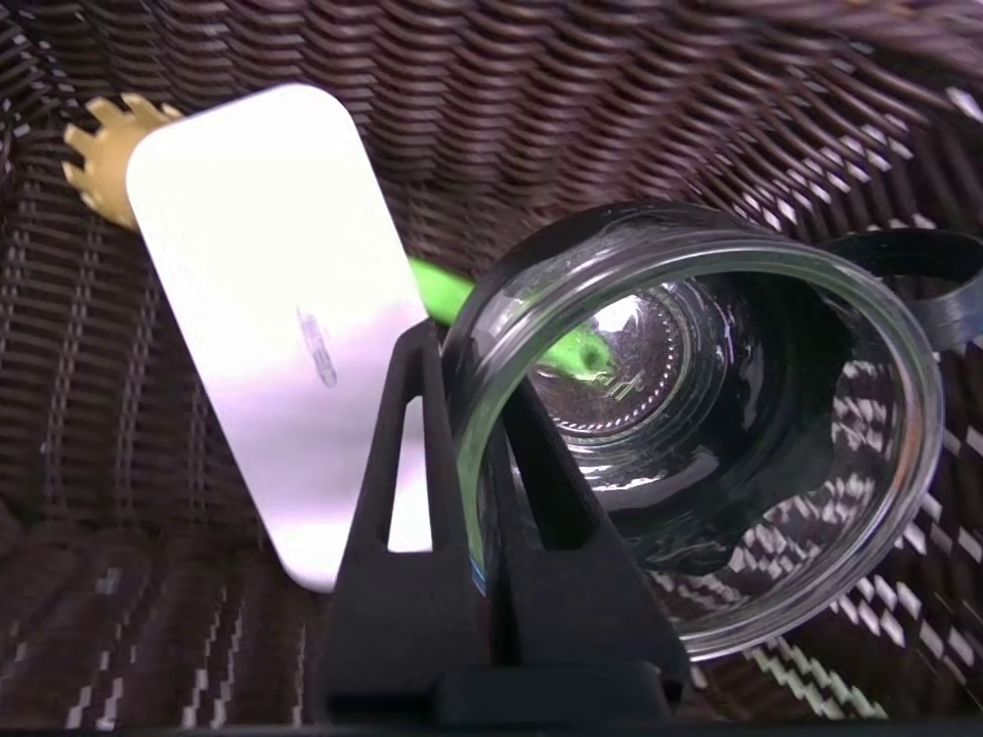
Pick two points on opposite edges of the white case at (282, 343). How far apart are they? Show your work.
Actual size ≈ 6.1 cm
Endpoints: (200, 377), (418, 289)
Size in the image = sqrt((418 - 200)^2 + (377 - 289)^2) = 235 px
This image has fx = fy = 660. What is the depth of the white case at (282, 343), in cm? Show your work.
Depth = focal length * actual size / size in the image = 660 * 6.1 / 235 = 17.1 cm
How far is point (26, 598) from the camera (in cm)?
16.2
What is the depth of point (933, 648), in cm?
15.2
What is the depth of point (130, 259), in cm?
20.7
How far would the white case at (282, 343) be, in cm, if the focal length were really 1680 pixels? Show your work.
Depth = focal length * actual size / size in the image = 1680 * 6.1 / 235 = 43.6 cm
